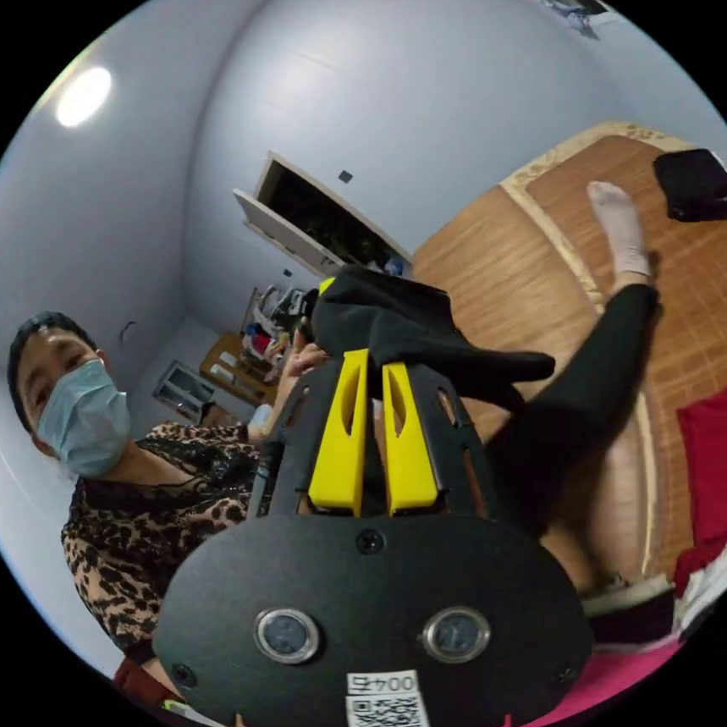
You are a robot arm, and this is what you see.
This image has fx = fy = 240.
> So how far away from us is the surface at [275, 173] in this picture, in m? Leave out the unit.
2.44
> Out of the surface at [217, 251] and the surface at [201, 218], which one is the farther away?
surface at [217, 251]
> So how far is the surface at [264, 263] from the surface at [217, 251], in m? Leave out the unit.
0.97
